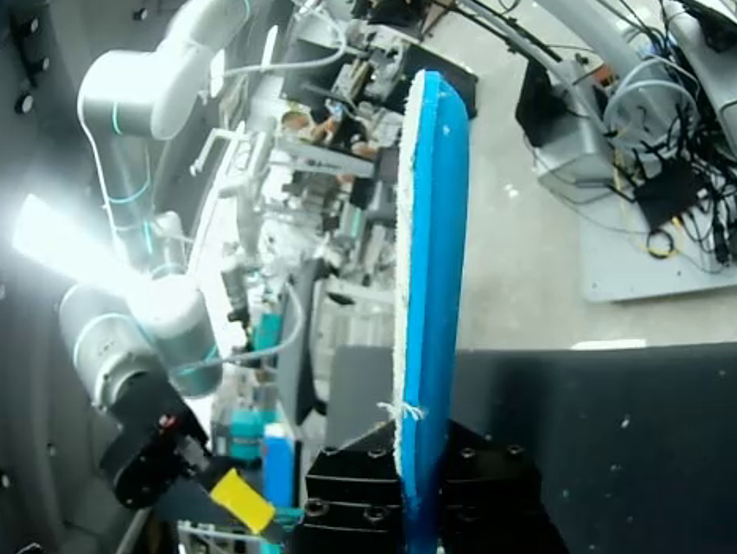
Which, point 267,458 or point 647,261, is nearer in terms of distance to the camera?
point 647,261

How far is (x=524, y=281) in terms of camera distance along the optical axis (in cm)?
119.0

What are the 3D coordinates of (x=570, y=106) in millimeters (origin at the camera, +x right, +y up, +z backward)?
(539, 497, -723)

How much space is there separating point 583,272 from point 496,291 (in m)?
0.507

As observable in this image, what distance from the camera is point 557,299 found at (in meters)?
1.009

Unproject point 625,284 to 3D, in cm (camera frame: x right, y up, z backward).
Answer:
(68.4, -0.9, -70.4)

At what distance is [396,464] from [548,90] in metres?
1.045

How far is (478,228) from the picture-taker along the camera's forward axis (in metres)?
1.581

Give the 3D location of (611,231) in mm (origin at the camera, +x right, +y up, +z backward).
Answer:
(688, 147, -770)

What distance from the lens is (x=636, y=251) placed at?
679 mm

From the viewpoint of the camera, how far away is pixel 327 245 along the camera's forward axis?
373.2 centimetres

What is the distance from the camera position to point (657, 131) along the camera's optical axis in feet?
1.930

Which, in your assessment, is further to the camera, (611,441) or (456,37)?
(456,37)

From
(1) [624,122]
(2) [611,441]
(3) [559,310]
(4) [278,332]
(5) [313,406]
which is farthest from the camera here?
(4) [278,332]

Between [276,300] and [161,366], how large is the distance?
120.00 inches

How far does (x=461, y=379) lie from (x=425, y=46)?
4.169 metres

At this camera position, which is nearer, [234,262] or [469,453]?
[469,453]

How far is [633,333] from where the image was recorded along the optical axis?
69.3cm

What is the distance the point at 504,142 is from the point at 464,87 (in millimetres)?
653

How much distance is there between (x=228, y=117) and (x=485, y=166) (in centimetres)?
485.2

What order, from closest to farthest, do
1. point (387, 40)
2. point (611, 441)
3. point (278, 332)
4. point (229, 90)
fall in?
1. point (611, 441)
2. point (278, 332)
3. point (387, 40)
4. point (229, 90)

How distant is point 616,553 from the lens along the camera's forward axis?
10.0 centimetres

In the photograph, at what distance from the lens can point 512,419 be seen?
22.1cm
